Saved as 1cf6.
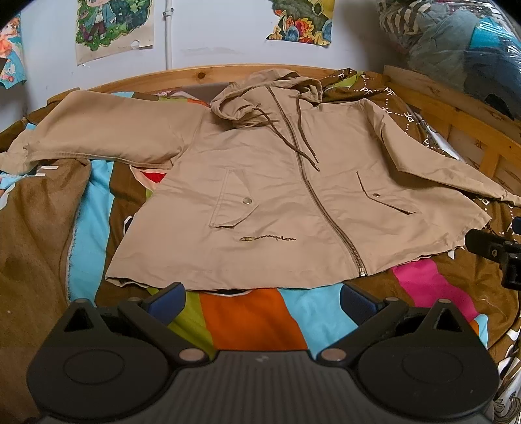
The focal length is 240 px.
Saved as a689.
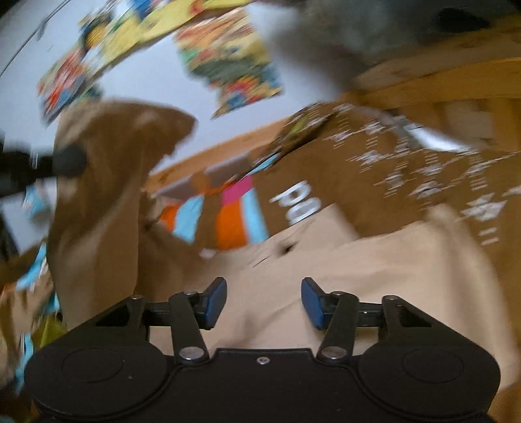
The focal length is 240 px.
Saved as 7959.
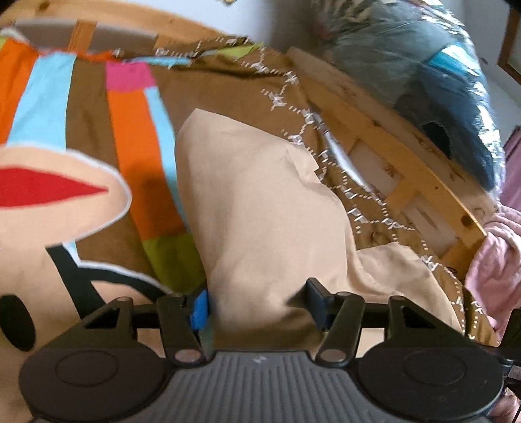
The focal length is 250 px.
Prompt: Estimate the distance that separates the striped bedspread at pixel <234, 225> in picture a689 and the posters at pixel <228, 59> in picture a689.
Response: 57.8 centimeters

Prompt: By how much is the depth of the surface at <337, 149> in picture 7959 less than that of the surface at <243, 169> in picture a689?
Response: 18.7 centimeters

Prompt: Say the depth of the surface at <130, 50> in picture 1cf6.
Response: 51.4 centimeters

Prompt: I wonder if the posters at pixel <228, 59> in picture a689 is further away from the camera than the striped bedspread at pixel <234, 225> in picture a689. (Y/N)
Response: Y

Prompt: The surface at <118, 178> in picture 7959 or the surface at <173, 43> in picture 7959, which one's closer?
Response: The surface at <118, 178> in picture 7959

